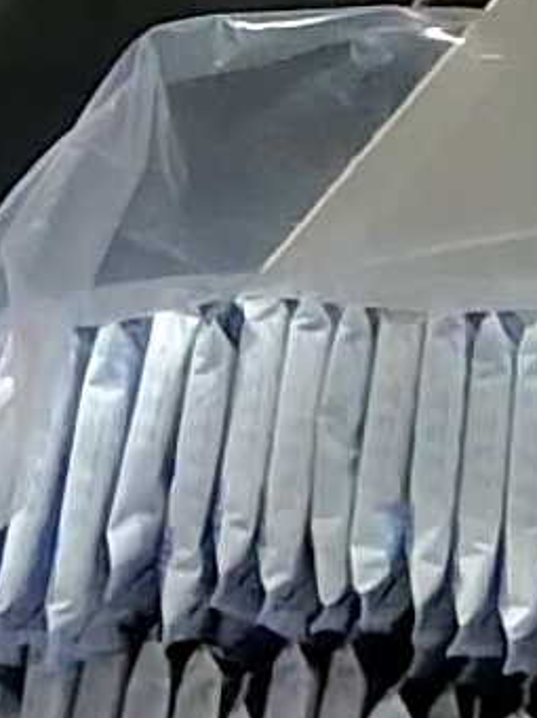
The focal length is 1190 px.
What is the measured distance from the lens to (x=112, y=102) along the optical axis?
321 millimetres

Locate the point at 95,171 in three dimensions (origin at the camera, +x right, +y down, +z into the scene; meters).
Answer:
(-0.048, -0.052, 0.328)

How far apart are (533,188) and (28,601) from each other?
279mm

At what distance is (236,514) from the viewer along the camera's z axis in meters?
0.470

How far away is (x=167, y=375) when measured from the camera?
1.584 feet

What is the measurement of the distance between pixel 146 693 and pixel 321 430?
13.6 cm

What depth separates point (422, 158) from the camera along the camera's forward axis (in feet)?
1.016

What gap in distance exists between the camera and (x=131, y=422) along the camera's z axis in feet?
1.573

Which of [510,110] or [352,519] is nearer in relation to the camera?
[510,110]

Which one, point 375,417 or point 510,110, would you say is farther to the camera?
point 375,417

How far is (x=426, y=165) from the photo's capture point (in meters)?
0.311

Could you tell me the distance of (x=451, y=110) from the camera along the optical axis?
0.970 ft

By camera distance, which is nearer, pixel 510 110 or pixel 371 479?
pixel 510 110

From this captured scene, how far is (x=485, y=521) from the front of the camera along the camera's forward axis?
471 millimetres

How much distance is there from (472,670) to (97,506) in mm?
182

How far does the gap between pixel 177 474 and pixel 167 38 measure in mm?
211

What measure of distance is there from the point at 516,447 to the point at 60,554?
18.0cm

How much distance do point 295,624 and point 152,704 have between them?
2.71 inches

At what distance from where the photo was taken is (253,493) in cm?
47.2

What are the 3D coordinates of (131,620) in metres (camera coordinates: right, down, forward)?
(-0.059, 0.110, 0.523)

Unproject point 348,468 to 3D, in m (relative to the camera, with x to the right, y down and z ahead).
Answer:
(0.031, 0.043, 0.486)
